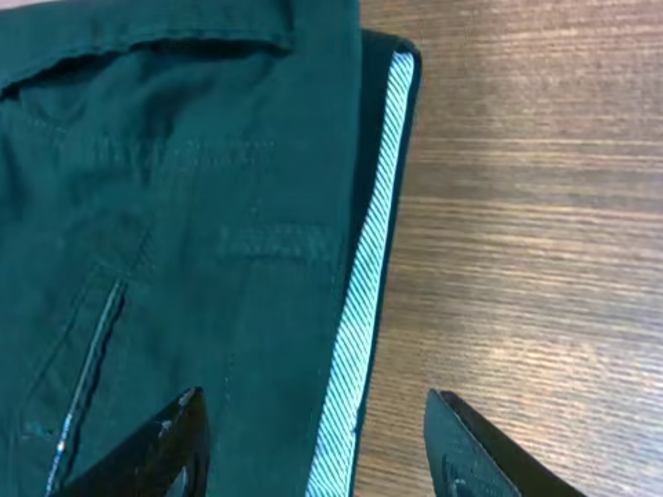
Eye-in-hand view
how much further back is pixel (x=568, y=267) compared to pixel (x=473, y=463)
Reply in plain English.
The offset in depth of pixel (x=568, y=267) relative to pixel (x=473, y=463) is 8.8 centimetres.
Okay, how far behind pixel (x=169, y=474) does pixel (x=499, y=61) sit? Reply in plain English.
How much farther pixel (x=499, y=61) is than pixel (x=169, y=474) from the camera: 10.8 centimetres.
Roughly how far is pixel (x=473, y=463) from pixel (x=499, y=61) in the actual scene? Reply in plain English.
The straight-line distance between pixel (x=473, y=463) and pixel (x=499, y=61) is 15.8 centimetres.
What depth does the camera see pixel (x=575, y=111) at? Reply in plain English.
Pixel (x=575, y=111) appears at a camera distance of 16.6 centimetres.
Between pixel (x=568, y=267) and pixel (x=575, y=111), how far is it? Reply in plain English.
The distance separating pixel (x=575, y=111) and pixel (x=568, y=267) is roughly 5.9 centimetres.
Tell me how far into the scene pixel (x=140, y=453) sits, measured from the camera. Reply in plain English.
Measured from the camera, pixel (x=140, y=453) is 6.4 centimetres away.
